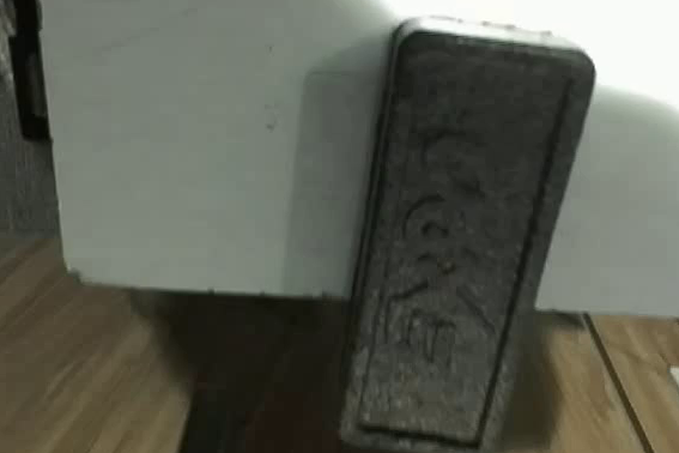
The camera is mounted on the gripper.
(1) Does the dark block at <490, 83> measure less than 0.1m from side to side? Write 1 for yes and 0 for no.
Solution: 1
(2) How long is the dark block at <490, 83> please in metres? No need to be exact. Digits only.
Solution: 0.13
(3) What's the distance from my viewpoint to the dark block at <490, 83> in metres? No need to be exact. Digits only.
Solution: 0.24
